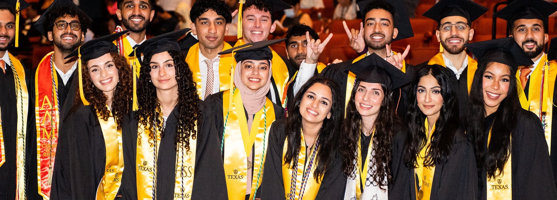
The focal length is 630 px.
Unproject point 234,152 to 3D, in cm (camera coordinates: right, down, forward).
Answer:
(-27, 33, 395)

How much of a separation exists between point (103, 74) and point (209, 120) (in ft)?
2.34

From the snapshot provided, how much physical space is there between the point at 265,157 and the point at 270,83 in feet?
2.84

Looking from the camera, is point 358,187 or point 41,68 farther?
point 41,68

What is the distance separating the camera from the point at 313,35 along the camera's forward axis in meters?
5.06

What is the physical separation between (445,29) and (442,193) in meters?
1.49

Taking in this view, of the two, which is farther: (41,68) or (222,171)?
(41,68)

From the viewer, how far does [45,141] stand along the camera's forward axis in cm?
433

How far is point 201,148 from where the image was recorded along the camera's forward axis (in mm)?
3739

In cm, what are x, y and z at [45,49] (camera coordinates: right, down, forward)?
(-320, -70, 852)

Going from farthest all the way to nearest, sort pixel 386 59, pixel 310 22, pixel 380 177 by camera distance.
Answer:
pixel 310 22 > pixel 386 59 > pixel 380 177

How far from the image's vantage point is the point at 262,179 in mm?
3755

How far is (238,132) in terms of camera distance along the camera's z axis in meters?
3.94

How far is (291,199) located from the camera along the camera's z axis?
3740mm

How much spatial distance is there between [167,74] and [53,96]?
3.71 feet

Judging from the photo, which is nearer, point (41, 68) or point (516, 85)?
point (516, 85)

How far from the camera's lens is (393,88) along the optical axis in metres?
3.85

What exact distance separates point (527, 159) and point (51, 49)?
675cm

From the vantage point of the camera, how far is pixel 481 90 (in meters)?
3.75

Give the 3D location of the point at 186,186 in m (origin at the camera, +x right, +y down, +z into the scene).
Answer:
(-0.55, 0.51, 3.73)

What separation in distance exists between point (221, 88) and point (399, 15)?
4.75 ft

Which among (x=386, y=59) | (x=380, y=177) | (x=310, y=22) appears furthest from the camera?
(x=310, y=22)

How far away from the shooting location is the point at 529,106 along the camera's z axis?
416 centimetres
